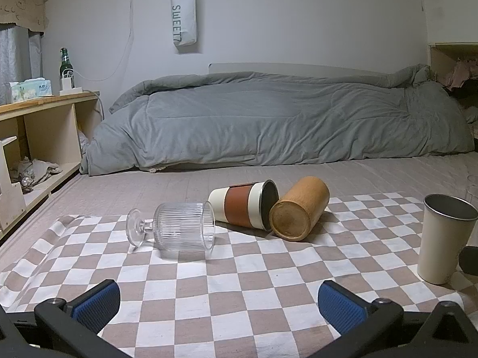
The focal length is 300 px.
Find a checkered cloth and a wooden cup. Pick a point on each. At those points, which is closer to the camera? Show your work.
Checkered cloth: pixel (240, 293), depth ≈ 35.2 cm
Wooden cup: pixel (300, 208), depth ≈ 42.9 cm
Compare the depths: 35.2 < 42.9
Closer: checkered cloth
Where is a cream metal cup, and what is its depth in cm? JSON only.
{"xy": [447, 239], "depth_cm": 28.7}
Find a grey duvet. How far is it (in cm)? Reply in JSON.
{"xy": [280, 120], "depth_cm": 114.8}
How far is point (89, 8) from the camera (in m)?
1.168
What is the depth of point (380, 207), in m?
0.546
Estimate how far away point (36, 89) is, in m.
0.922
